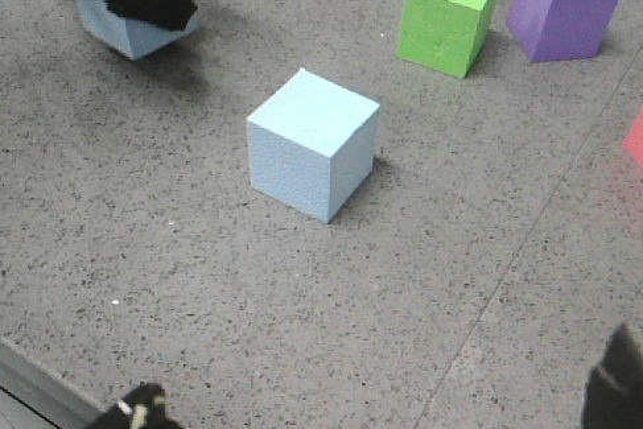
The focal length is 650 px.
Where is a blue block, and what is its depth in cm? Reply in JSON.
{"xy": [312, 133], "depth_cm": 38.1}
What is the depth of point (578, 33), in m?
0.54
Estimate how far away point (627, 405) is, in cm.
9.9
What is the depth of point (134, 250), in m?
0.39
